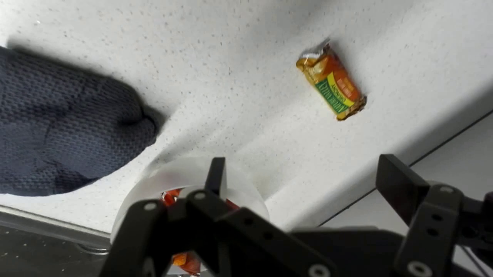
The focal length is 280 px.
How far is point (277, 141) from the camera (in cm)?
39.1
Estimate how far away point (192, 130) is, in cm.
35.0
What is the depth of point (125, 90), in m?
0.29
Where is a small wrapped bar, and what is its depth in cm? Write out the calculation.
Pixel: (334, 86)
Edge pixels: (317, 90), (347, 71)
Span in pixels = sqrt((347 - 317)**2 + (90 - 71)**2) = 36 px
True span ~ 4.0 cm
Distance = focal length * true span / span in pixels = 280 * 4.0 / 36 = 31.1 cm
